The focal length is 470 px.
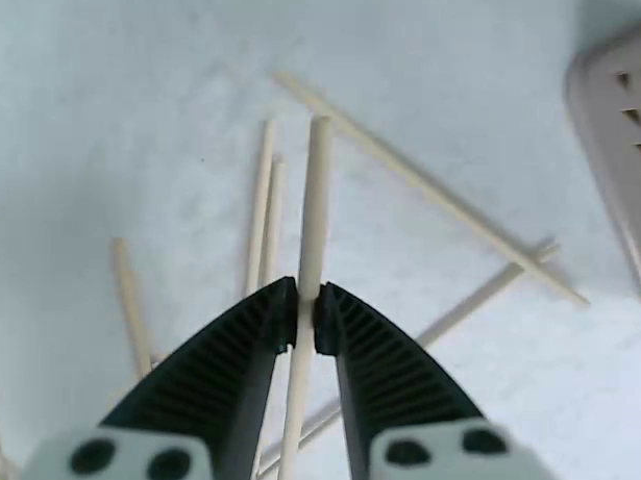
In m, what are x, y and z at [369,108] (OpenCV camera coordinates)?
(0.025, -0.066, 0.237)

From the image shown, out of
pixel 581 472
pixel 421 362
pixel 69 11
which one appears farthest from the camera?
pixel 581 472

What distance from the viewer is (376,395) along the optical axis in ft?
0.302

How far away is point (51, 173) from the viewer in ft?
0.734

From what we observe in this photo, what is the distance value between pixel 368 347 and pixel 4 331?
20.8 cm

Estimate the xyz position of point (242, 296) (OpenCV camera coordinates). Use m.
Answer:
(-0.040, 0.029, 0.243)

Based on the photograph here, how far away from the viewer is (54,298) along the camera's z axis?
23.2 centimetres

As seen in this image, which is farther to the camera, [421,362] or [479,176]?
[479,176]

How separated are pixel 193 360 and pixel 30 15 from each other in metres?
0.201

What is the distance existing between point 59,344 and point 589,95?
11.53 inches

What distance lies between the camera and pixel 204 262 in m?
0.238

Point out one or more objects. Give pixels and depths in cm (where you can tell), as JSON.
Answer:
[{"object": "basket", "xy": [619, 155], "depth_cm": 23.8}, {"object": "wooden chopstick", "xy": [317, 196]}]

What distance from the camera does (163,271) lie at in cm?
23.7

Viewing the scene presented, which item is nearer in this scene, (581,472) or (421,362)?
(421,362)

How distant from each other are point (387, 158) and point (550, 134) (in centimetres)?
8.7

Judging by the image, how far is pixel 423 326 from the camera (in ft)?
0.837

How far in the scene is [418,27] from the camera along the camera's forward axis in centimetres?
23.5

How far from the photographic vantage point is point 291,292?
0.135 m
